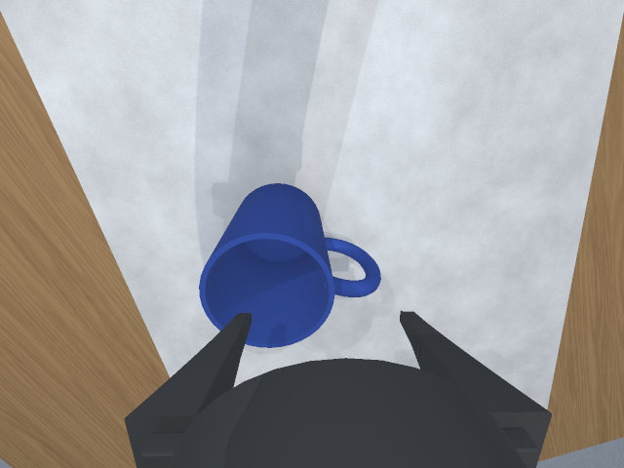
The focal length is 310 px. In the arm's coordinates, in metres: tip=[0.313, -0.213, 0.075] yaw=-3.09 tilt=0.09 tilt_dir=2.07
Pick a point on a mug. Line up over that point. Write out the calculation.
Mug: pixel (279, 268)
Going straight down, the gripper lands at: (313, 226)
Offset right in the image ~ -0.029 m
Offset up in the image ~ -0.032 m
Image right, in the arm's axes = (cos(yaw), sin(yaw)) = (cos(-3.09), sin(-3.09)) = (-0.999, -0.052)
Image up, in the arm's axes = (-sin(yaw), cos(yaw)) = (0.052, -0.999)
Move = offset right * image right + offset up * image up = -0.029 * (-0.999, -0.052) + (-0.032) * (0.052, -0.999) = (0.027, 0.033) m
Goal = tip + move = (0.313, -0.213) + (0.027, 0.033) = (0.340, -0.180) m
Distance to move = sqrt(0.027**2 + 0.033**2) = 0.043 m
Lined up already (within 0.02 m)? 0.043 >= 0.02, so no
